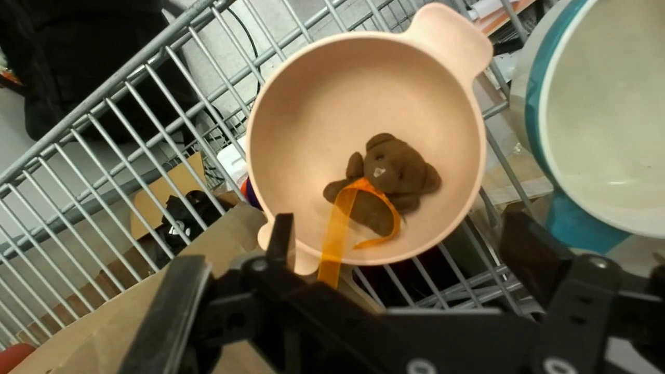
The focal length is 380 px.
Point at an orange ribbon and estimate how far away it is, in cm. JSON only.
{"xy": [337, 223], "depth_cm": 21.0}
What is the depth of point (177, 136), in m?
0.993
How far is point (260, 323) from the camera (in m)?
0.117
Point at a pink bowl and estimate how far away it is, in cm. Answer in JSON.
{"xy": [306, 104], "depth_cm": 21.1}
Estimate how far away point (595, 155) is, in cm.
20.6
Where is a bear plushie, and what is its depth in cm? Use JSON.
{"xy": [396, 174], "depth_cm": 20.2}
